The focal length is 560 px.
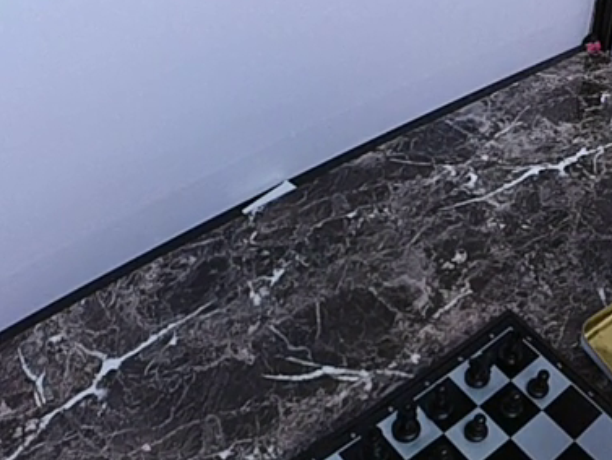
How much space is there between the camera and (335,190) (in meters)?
0.548

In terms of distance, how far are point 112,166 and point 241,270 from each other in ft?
0.480

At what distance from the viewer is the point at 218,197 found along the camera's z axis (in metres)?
0.556

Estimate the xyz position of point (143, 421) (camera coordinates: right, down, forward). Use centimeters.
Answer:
(-12.4, 14.3, 39.2)

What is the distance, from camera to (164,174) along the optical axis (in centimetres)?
50.6

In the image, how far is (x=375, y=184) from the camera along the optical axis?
54.9 cm

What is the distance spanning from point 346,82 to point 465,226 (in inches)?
7.67

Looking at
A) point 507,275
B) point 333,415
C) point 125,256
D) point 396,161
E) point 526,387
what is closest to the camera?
point 526,387

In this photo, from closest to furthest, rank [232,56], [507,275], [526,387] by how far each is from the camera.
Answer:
[526,387], [507,275], [232,56]

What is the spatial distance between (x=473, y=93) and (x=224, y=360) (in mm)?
456

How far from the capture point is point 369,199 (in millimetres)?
533

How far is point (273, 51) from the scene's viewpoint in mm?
495

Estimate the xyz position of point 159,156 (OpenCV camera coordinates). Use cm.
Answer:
(-13.3, -6.6, 49.2)

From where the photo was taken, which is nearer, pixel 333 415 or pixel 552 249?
pixel 333 415

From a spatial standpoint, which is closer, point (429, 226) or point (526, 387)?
point (526, 387)

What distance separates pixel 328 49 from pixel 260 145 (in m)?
0.116

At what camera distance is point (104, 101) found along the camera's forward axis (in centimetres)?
43.5

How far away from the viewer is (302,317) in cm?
44.4

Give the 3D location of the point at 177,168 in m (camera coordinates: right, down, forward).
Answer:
(-0.120, -0.057, 0.511)

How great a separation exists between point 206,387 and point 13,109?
0.866 ft

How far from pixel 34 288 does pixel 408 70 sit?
451mm

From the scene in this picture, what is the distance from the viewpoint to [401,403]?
361 millimetres

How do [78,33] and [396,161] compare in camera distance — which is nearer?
[78,33]
